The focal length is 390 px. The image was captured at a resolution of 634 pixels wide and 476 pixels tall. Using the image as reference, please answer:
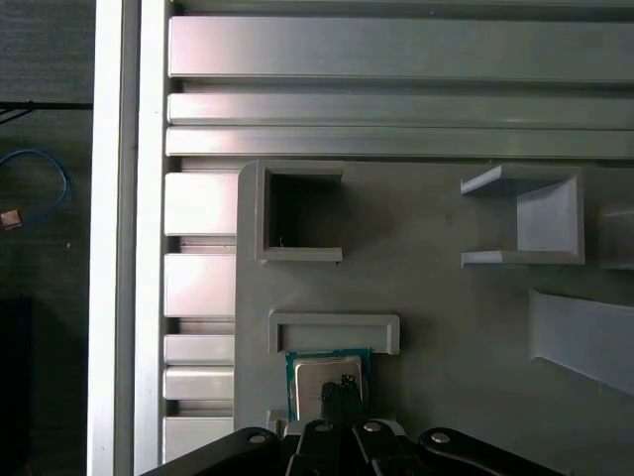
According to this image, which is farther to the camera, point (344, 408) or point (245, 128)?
point (245, 128)

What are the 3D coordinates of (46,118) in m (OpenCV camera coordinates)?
(-0.745, -0.341, 1.064)

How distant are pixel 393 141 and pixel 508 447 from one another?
158 mm

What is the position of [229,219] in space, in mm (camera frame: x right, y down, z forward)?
(-43, -11, 193)

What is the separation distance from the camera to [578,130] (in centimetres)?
19.8

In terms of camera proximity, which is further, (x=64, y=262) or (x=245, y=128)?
(x=64, y=262)

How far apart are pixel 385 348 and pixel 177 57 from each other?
174 mm

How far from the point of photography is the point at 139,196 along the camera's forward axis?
19.4cm

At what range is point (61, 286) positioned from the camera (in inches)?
40.85

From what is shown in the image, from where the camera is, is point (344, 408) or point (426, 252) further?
point (426, 252)

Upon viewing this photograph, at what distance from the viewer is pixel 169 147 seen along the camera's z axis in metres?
0.19

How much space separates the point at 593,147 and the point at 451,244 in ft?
0.30

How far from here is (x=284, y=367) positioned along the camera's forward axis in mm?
183

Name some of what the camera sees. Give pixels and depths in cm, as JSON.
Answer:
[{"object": "low walled pocket", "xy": [334, 321], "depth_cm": 17.5}, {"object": "cpu", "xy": [309, 381], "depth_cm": 16.9}, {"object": "grey fixture tray", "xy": [446, 328], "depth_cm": 18.7}]

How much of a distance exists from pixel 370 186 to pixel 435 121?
49 mm

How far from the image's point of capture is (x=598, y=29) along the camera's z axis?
0.20 meters

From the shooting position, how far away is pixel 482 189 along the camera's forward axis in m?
0.17

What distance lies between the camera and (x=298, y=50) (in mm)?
196
